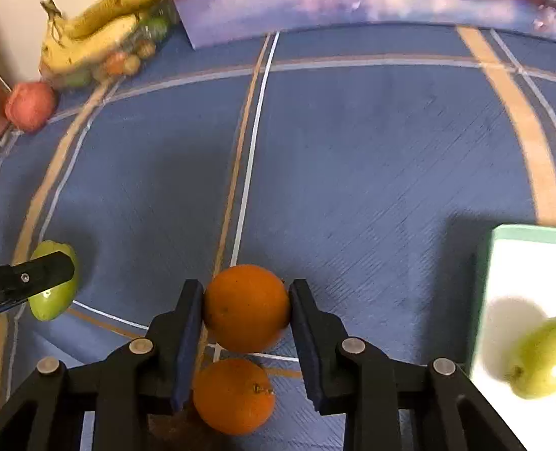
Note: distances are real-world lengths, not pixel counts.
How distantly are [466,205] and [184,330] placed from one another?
160mm

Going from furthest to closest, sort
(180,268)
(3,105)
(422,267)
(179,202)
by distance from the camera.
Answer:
(3,105)
(179,202)
(180,268)
(422,267)

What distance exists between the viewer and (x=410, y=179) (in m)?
0.172

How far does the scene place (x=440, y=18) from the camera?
8.81 inches

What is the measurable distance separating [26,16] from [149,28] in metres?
0.280

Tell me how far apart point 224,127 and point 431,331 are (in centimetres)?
19.6

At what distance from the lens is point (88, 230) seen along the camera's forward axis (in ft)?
0.708

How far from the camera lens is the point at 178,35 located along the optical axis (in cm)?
33.1

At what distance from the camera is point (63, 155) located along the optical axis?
10.80 inches

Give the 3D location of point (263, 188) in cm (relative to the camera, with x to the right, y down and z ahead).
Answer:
(-0.9, -2.3, 19.3)

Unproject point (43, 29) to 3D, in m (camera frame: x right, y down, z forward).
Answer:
(-0.373, -0.319, 0.318)

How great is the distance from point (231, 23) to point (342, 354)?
31.8 centimetres

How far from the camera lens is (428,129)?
0.182 meters

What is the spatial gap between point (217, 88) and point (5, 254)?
11.16 inches

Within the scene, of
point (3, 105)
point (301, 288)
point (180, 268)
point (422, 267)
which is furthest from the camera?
point (3, 105)

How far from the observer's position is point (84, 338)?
0.176 meters

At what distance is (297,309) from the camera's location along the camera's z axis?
0.328ft

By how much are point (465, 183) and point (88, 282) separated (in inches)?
10.37

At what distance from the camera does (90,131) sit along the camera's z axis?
27.8cm

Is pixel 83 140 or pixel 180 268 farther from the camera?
pixel 83 140

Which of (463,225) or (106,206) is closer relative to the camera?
(463,225)

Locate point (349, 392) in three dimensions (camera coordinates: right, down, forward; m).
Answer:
(0.019, 0.041, 0.067)

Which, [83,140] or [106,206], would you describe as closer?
[106,206]
